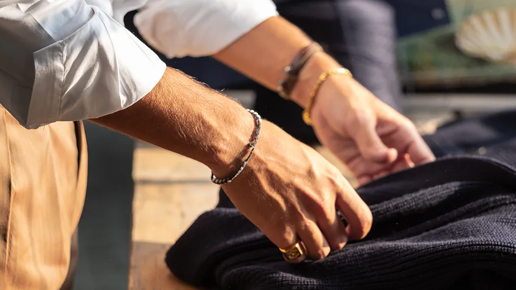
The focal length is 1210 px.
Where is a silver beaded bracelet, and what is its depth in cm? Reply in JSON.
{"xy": [249, 155], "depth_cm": 104.8}
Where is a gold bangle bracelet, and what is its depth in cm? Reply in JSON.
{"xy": [317, 87], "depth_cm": 127.3}
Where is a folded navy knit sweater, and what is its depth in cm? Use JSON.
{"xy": [423, 253], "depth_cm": 104.7}
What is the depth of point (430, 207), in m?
1.148
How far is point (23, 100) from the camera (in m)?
0.978
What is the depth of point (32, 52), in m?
0.970
